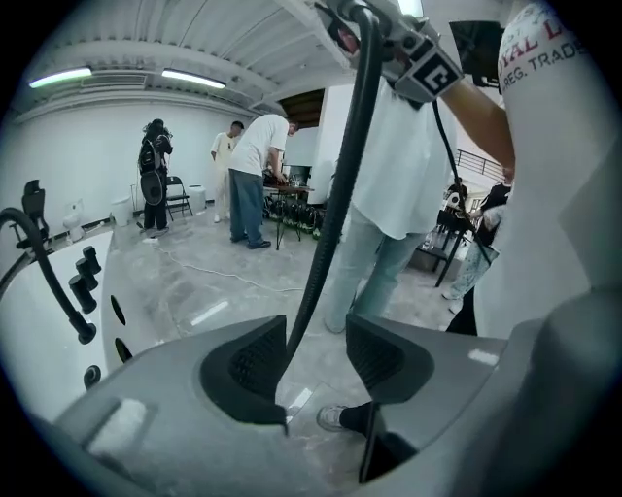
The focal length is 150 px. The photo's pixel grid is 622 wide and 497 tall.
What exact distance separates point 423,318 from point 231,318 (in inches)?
58.44

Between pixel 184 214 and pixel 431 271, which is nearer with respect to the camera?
pixel 431 271

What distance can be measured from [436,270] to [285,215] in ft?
8.83

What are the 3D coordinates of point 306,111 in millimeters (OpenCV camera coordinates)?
(-101, -3164, 2744)

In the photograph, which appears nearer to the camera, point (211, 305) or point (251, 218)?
point (211, 305)

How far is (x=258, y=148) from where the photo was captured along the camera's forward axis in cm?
124.5

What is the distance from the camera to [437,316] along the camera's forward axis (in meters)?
1.00

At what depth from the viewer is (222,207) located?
236.4 centimetres

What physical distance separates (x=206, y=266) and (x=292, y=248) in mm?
997

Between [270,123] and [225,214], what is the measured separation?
186.9 centimetres

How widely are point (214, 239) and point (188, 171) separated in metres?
2.56

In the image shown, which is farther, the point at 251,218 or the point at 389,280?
the point at 251,218

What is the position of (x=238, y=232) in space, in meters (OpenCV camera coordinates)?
(-0.911, -0.149, 1.728)

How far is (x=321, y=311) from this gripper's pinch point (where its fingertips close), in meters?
1.00

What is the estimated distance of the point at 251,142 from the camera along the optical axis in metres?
1.22

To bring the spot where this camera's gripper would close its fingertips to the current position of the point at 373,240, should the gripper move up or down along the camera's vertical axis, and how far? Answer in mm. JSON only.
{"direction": "up", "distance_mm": 72}

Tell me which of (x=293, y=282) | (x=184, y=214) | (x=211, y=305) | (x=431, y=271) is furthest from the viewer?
(x=184, y=214)

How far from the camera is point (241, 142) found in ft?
4.08

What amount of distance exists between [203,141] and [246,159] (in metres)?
2.98

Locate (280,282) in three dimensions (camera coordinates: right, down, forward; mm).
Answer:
(-264, 337, 1226)

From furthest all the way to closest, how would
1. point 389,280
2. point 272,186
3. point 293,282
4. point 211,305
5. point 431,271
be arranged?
point 431,271 → point 272,186 → point 293,282 → point 211,305 → point 389,280

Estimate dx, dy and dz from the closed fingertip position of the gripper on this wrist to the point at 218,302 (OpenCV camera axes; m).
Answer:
(-0.670, 0.364, 0.792)

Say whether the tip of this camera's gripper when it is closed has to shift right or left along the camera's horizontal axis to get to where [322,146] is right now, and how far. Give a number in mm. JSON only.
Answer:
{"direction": "right", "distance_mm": 197}

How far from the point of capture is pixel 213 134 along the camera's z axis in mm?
2744

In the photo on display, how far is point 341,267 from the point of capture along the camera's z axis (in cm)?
74.3

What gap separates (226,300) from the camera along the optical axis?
93.7cm

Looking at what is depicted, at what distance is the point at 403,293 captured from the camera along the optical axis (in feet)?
4.20
